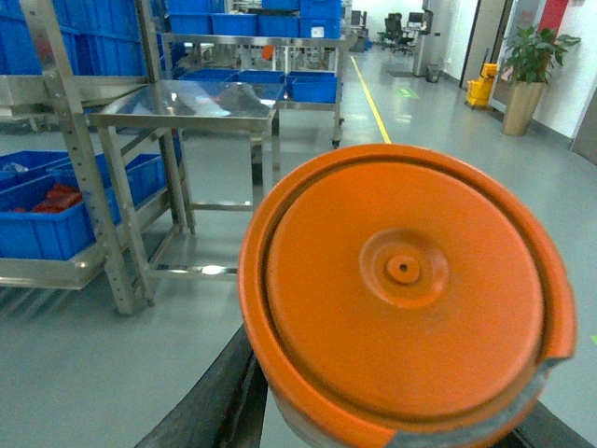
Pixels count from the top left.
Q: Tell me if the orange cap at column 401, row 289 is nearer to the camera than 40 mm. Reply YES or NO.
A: NO
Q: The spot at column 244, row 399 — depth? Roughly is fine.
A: 3 in
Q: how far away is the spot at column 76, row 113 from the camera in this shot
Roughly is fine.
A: 41 in
